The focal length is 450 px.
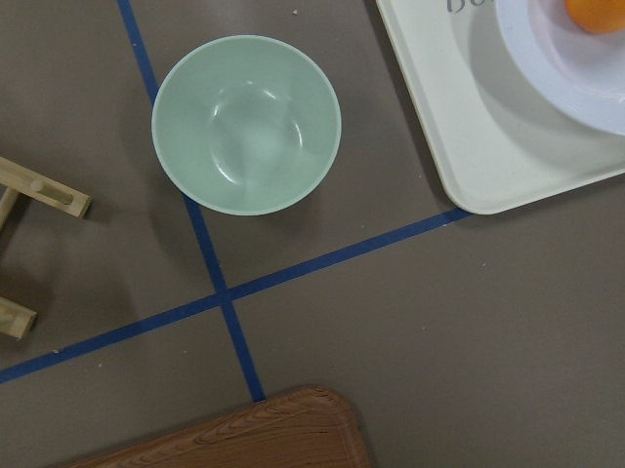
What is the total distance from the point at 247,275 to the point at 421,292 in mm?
142

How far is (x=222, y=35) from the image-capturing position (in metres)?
0.39

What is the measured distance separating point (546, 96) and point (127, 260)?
379 millimetres

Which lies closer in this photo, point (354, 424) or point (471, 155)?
point (354, 424)

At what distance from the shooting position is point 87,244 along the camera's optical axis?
1.200 ft

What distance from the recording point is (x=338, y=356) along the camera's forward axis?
1.186 ft

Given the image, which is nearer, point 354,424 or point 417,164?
point 354,424

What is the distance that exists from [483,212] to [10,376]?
1.302 feet

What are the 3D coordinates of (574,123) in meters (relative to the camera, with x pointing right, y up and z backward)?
(0.225, 0.097, -0.388)

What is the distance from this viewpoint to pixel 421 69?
390 mm

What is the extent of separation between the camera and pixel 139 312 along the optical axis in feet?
1.18

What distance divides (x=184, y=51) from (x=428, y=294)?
0.954ft

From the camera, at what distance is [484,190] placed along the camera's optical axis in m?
0.38

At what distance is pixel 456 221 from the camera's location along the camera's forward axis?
37.7cm

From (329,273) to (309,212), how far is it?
53 millimetres

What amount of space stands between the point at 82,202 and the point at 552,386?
0.40 metres

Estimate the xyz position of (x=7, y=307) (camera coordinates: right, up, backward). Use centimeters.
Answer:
(-22.8, -5.4, -33.8)

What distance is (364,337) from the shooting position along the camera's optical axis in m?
0.36

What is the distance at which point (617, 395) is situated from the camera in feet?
1.19

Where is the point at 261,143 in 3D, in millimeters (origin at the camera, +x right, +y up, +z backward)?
(-42, 75, -367)

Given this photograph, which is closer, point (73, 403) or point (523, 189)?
point (73, 403)
